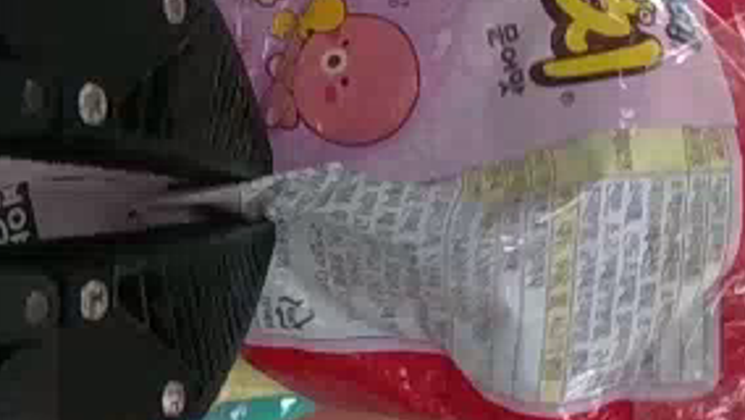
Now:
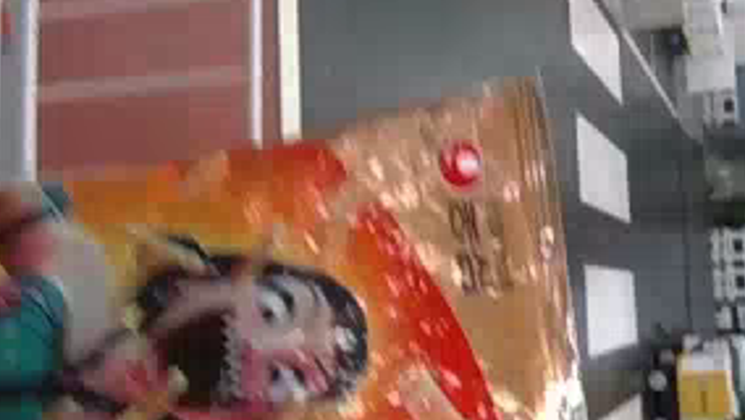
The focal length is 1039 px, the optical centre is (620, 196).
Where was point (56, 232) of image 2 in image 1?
out of view
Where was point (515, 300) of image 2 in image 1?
out of view
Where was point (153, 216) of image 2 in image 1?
out of view
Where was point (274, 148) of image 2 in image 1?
out of view
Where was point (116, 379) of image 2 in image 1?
out of view
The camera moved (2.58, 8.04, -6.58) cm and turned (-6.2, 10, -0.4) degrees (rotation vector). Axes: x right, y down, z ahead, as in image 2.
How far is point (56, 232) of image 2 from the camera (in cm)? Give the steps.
Same point in image 1: out of view, so can't triangulate
Depth: about 25.5 cm
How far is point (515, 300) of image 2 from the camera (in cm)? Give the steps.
Same point in image 1: out of view, so can't triangulate
Depth: about 26.5 cm
